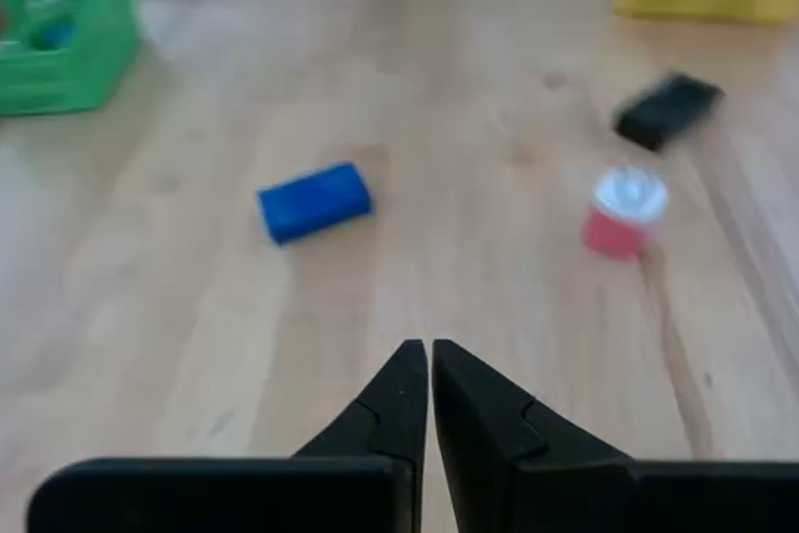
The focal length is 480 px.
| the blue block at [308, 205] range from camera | 0.276 m |
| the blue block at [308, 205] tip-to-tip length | 0.060 m |
